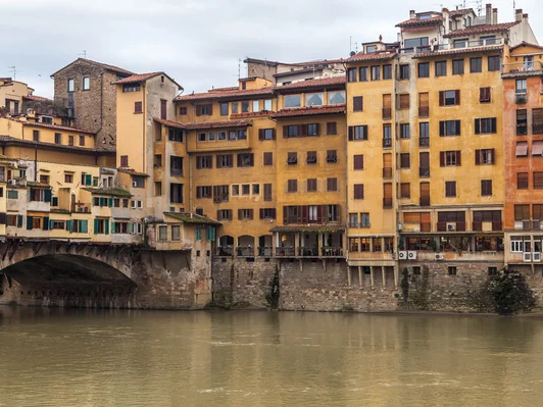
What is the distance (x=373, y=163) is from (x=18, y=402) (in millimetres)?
39078

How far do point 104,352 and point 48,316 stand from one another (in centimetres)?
2203

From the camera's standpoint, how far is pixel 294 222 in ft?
257

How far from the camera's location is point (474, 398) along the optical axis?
4131 cm

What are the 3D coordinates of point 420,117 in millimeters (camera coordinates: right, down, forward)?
(10360, -5981, 73888)

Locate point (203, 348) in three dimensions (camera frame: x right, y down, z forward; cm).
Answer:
(-362, 773, 5652)

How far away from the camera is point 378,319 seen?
70.1 m

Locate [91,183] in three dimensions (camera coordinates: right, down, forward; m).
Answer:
(-13.03, -1.48, 76.75)

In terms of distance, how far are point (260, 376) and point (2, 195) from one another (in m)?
26.9

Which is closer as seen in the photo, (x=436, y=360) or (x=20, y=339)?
(x=436, y=360)

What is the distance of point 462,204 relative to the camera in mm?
72438

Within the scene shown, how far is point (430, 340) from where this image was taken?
5868 cm

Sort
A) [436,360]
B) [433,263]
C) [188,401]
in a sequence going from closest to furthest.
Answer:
[188,401] → [436,360] → [433,263]

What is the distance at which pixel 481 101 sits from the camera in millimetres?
72057

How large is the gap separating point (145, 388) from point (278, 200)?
3655 centimetres

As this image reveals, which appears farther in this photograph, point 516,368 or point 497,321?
point 497,321

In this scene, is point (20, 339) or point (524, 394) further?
point (20, 339)

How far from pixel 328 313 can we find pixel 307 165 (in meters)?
11.2

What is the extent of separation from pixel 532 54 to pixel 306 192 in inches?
741

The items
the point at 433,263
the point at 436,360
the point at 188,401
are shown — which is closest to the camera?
the point at 188,401

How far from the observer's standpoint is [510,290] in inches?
2743

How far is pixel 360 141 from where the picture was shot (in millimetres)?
75095

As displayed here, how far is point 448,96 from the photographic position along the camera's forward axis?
72.9m
